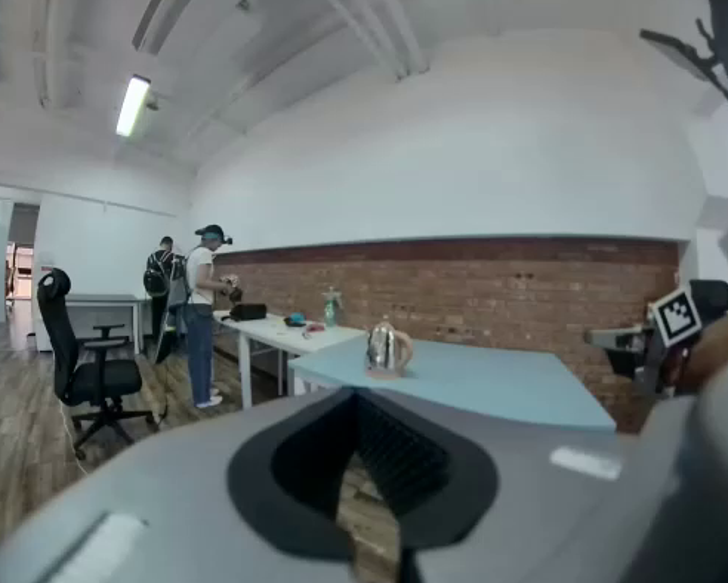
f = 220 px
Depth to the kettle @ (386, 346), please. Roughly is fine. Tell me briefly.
86 cm, roughly.
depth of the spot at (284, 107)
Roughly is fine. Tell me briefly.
193 cm or so.
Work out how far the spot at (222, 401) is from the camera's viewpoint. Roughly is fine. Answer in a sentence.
It's 164 cm away.
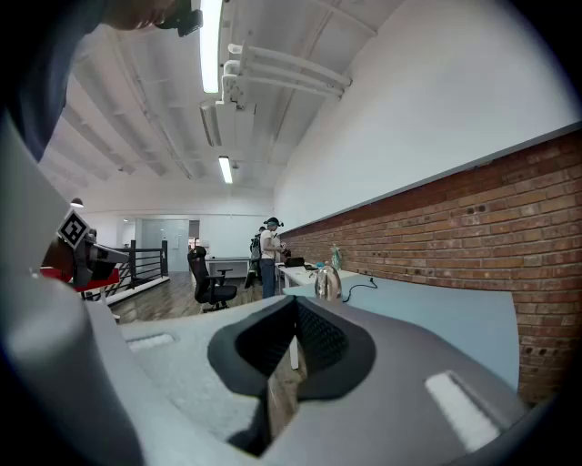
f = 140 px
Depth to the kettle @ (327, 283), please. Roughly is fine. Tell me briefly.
67 cm, roughly.
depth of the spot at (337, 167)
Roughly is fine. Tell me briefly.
136 cm or so.
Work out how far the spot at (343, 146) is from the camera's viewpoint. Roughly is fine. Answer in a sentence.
It's 125 cm away.
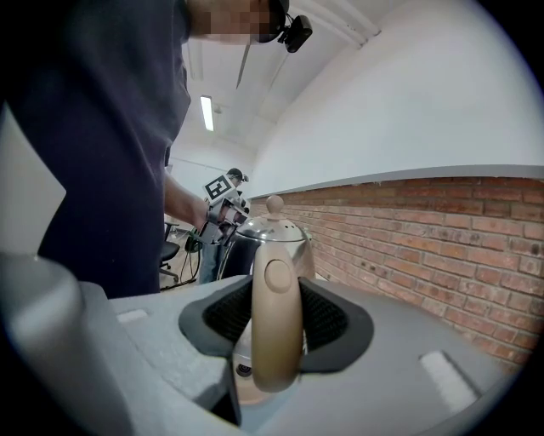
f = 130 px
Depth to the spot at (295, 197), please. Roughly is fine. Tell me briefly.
137 cm, roughly.
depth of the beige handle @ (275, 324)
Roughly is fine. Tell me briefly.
8 cm or so.
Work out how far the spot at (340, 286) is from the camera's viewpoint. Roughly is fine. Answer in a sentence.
It's 9 cm away.
